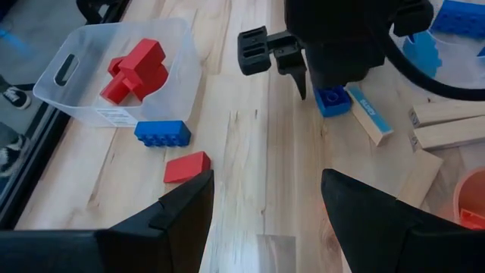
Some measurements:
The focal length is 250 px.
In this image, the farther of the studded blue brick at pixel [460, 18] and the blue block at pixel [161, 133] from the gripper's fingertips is the studded blue brick.
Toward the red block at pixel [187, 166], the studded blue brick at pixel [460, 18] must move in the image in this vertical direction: down.
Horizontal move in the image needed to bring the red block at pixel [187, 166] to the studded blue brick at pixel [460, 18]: right.
